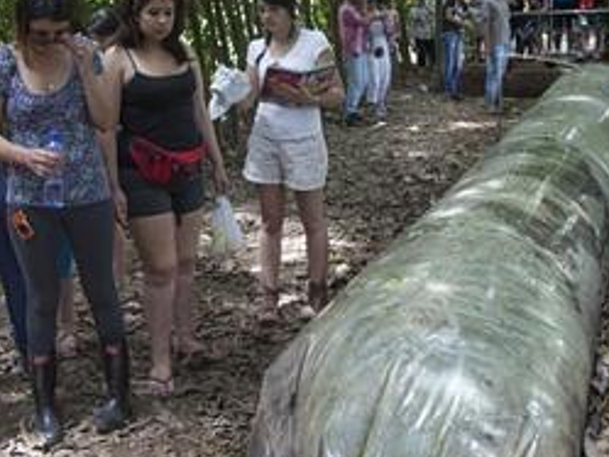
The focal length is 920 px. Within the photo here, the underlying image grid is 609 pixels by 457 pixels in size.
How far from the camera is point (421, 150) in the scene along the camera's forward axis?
8.76 meters

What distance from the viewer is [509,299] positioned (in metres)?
3.27

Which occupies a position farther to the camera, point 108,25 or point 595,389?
point 108,25

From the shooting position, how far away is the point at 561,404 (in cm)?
290

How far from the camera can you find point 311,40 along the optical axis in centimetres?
410

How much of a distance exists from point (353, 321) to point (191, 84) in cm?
116

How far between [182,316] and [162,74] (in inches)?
46.8

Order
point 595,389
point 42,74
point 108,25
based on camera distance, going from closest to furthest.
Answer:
point 42,74
point 595,389
point 108,25

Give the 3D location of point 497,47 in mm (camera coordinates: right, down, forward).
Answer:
(2161, -2062, 10550)

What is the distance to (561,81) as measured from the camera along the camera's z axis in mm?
8290

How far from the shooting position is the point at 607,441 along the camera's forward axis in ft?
11.0

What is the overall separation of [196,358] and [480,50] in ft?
29.2

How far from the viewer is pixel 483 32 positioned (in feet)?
35.3

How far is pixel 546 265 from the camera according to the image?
3758 millimetres

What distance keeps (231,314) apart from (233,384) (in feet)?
2.63

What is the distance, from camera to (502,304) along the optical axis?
3.21 meters

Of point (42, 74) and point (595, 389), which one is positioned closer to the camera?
point (42, 74)

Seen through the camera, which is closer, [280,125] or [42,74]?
[42,74]

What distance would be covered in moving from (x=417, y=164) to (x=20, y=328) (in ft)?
16.0

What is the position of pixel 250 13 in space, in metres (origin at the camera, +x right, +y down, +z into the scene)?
(-0.59, -2.33, 9.81)

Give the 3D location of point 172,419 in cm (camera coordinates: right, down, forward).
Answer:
(-53, 74, 364)

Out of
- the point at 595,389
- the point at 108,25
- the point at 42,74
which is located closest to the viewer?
the point at 42,74

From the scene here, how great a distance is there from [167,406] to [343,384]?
1.13 meters
